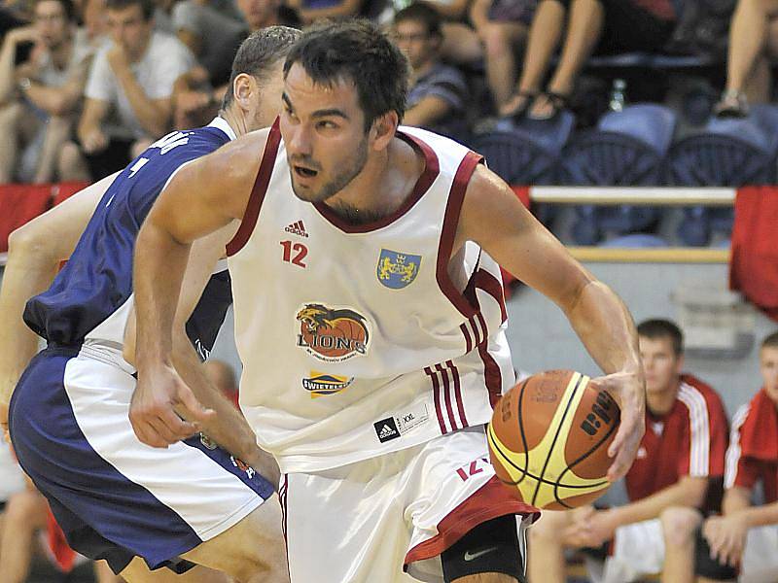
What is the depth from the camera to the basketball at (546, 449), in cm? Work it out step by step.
Opposite edges: (554, 370), (554, 510)
Actual size parallel to the image plane ≈ 31.8 cm
Size in the image = 510 - 370 = 140 px
Focal length ≈ 2380 px
Depth = focal length · actual size / size in the image = 2380 · 31.8 / 140 = 540.6 cm
